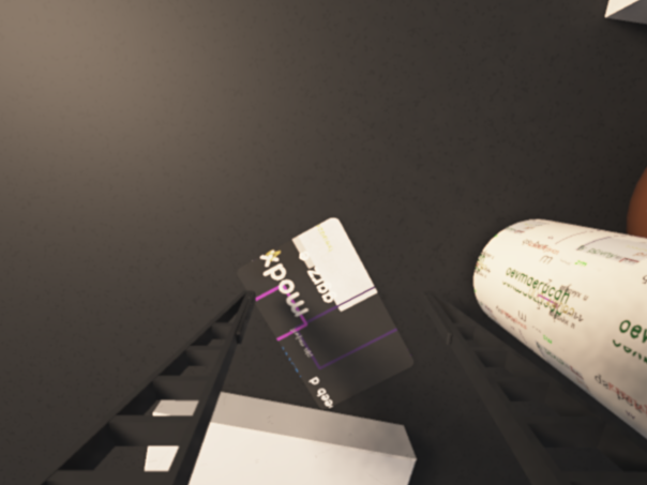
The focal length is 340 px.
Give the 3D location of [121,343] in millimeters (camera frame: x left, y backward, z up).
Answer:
(99, -166, -49)

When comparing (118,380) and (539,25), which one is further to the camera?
(118,380)

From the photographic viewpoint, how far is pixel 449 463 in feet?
0.614

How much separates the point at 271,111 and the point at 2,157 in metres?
0.119

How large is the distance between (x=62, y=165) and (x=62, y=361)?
0.095 m

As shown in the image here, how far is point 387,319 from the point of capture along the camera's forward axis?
169 millimetres

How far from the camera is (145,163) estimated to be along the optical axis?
0.495 feet

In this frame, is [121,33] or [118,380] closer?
[121,33]

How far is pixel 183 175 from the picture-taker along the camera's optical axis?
0.152 meters

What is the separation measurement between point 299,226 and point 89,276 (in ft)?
0.333

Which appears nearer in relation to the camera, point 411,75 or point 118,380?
point 411,75

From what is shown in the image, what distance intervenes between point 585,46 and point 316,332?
0.566ft

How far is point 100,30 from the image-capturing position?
0.460ft

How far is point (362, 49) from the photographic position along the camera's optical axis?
14.6 cm

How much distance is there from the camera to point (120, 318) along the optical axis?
164mm

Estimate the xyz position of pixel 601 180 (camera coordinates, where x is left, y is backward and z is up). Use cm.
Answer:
(-12.7, -16.2, 2.9)

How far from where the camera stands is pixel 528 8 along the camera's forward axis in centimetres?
14.6
